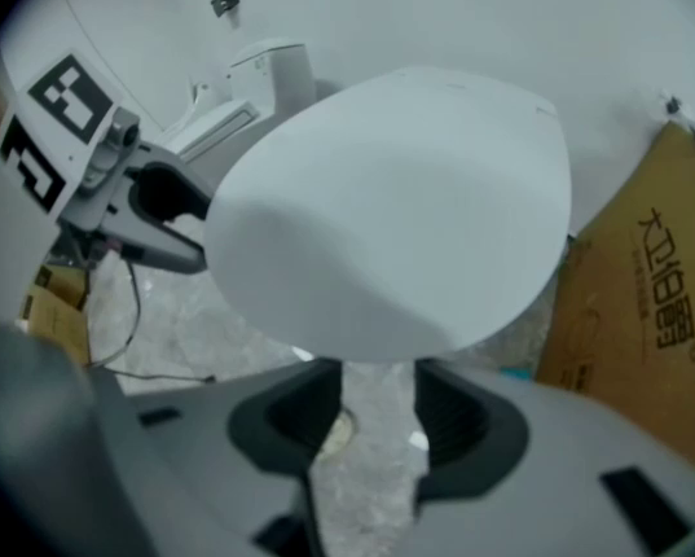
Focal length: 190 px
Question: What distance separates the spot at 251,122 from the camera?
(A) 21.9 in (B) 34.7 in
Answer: (A)

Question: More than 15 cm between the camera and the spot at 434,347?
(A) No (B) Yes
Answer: (A)

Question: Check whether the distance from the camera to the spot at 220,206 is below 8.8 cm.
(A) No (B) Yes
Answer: (A)

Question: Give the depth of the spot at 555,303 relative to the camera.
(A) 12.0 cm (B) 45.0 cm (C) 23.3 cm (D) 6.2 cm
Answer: (B)

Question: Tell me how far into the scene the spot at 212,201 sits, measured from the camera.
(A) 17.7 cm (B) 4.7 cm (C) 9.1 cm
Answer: (A)

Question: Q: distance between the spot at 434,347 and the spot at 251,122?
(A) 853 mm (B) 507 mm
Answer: (A)

